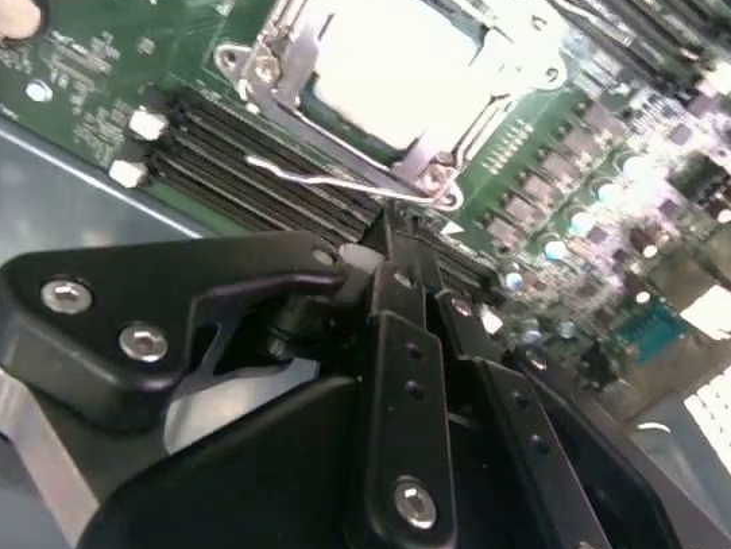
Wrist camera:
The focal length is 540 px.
> For the silvery cpu cover located at [281, 51] and point [641, 296], which is farther from the camera?
point [641, 296]
> What's the range from the camera to point [529, 240], in m? Round it. Just the number.
0.21
